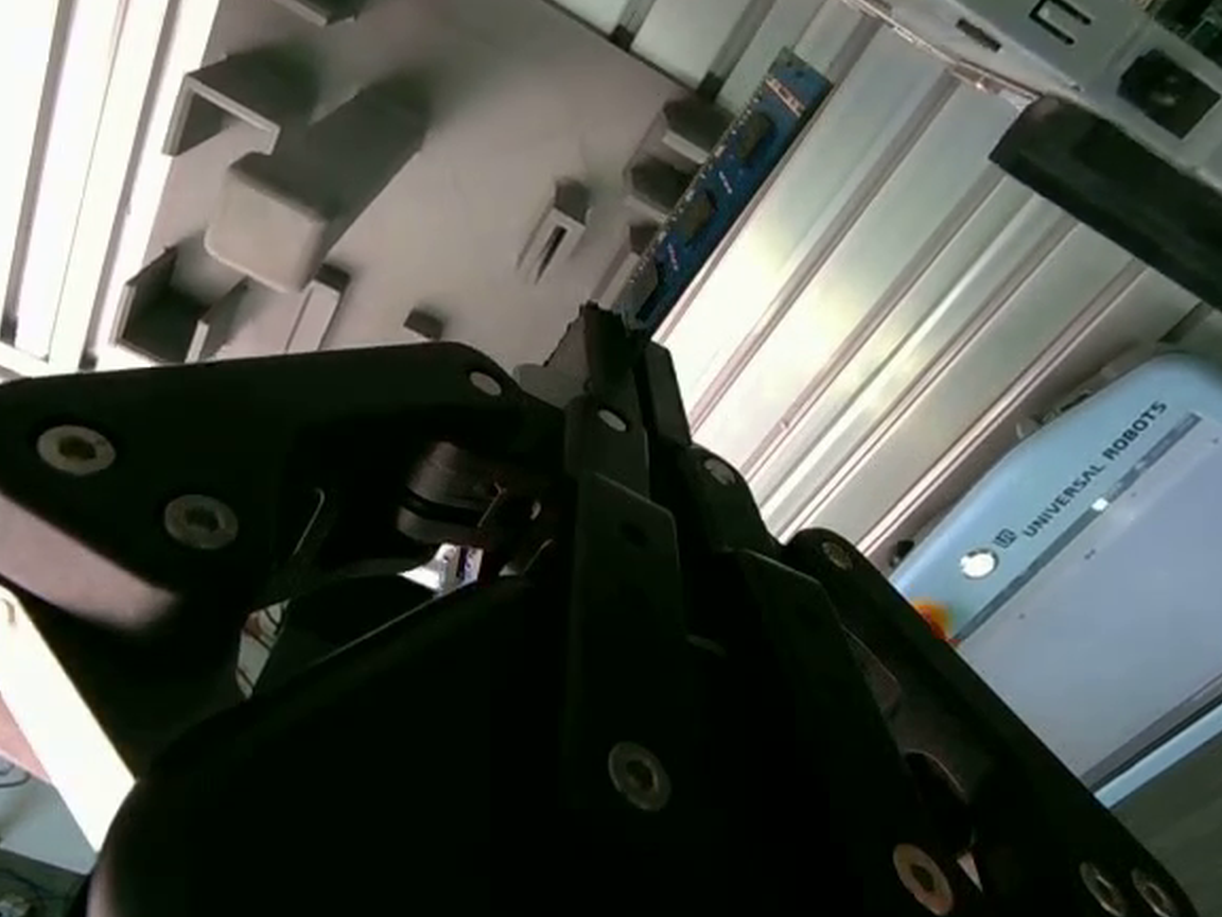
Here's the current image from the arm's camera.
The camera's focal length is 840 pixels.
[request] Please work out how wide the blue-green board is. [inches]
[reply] 0.4 in
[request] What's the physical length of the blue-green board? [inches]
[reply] 2.2 in
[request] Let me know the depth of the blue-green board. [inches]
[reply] 6.2 in
